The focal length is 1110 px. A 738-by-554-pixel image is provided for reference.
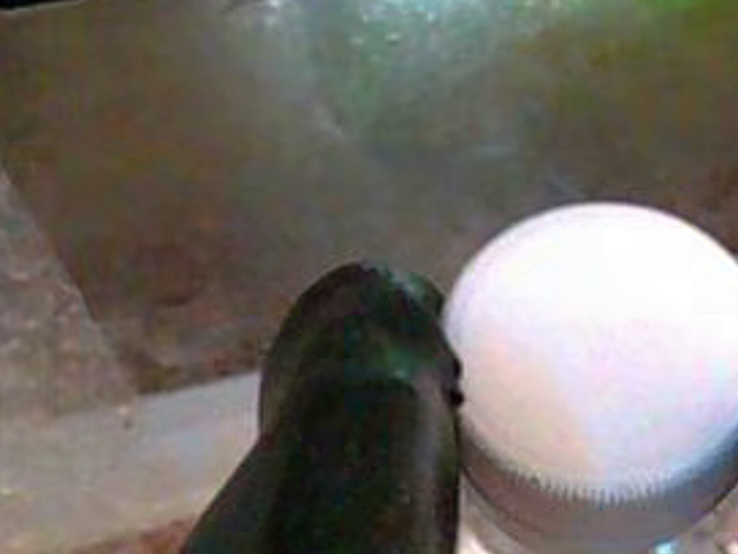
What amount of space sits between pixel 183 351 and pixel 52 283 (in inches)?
5.33

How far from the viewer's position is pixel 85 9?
0.423 m

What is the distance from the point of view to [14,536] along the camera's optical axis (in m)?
0.179

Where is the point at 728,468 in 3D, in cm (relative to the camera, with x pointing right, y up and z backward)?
(2.8, -1.5, -8.4)

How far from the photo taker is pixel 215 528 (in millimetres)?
72

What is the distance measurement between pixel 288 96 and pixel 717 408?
30.9 centimetres

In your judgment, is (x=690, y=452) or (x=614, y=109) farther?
(x=614, y=109)

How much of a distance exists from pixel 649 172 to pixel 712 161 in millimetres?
21

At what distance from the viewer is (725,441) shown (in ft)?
0.268

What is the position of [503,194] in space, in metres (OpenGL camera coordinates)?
(0.041, 0.026, -0.335)

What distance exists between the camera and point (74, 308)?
0.580 feet

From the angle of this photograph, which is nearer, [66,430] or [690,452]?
[690,452]

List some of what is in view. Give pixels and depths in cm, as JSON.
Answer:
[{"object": "white cap", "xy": [603, 359], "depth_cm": 8.6}]

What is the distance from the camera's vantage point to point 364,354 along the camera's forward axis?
0.085m

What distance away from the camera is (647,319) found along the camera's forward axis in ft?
0.286

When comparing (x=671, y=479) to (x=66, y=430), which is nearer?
(x=671, y=479)

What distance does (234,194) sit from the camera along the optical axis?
1.140ft

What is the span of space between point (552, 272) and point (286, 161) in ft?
0.885
